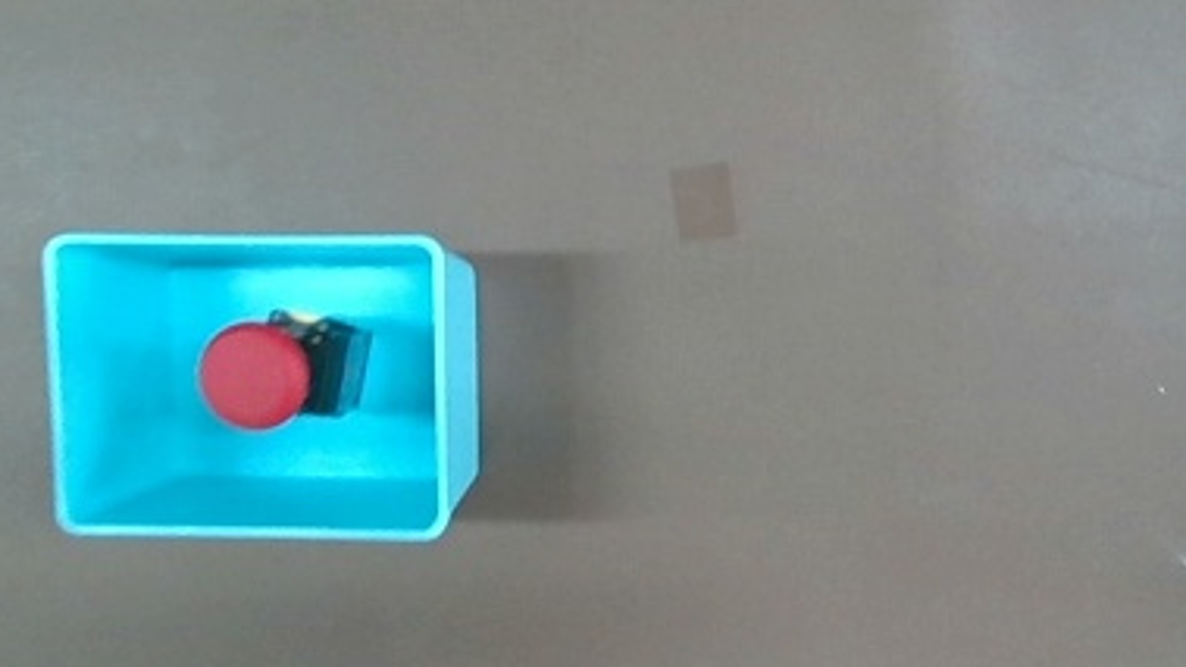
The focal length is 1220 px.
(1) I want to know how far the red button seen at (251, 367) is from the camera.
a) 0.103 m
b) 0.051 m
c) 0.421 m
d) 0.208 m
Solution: c
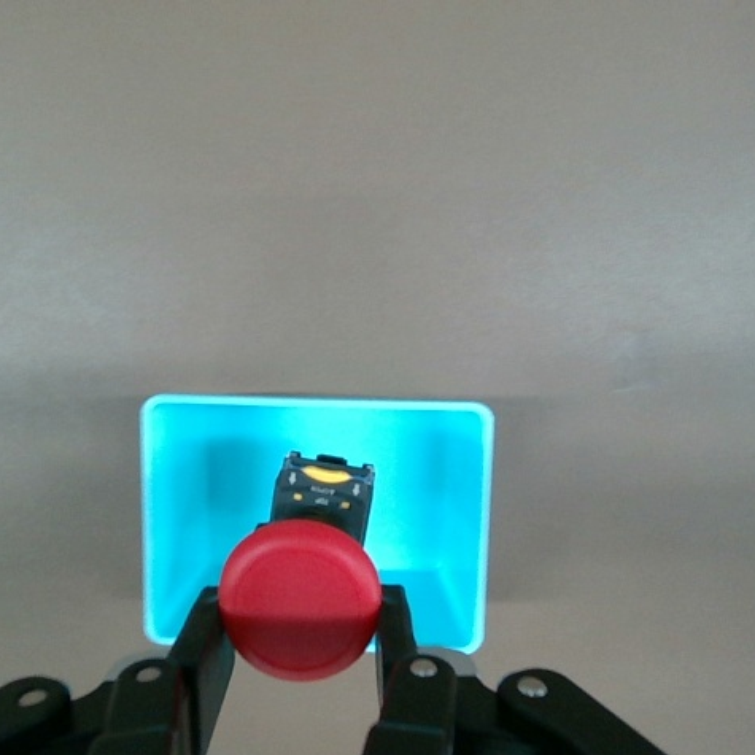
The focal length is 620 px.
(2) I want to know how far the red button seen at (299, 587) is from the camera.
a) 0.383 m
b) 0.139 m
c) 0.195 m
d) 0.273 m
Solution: b
